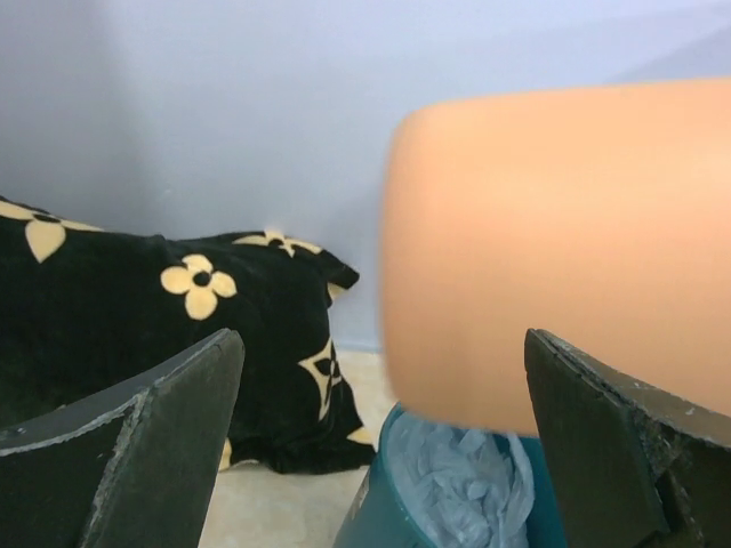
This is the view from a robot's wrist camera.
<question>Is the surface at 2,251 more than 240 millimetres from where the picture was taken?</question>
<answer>Yes</answer>
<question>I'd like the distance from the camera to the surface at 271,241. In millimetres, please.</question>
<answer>Its depth is about 869 millimetres.</answer>
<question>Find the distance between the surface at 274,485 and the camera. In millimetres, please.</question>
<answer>The depth is 724 millimetres.</answer>
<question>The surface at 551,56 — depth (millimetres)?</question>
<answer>I'd estimate 829 millimetres.</answer>
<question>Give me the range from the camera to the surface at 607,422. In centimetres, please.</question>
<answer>Close to 9.2 centimetres.</answer>
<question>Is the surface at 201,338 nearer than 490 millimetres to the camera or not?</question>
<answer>No</answer>
